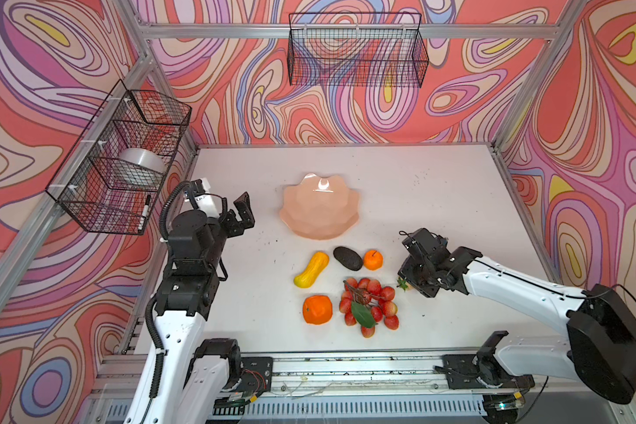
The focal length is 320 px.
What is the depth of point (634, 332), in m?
0.436
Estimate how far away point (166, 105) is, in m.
0.858
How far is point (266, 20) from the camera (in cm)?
92.3
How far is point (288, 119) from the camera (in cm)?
119.1
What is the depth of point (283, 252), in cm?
95.4
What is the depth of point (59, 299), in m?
0.658
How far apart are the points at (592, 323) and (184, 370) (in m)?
0.569
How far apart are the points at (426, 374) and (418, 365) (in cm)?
2.9
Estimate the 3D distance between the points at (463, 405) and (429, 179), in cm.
66.3
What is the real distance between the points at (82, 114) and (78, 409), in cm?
64.4
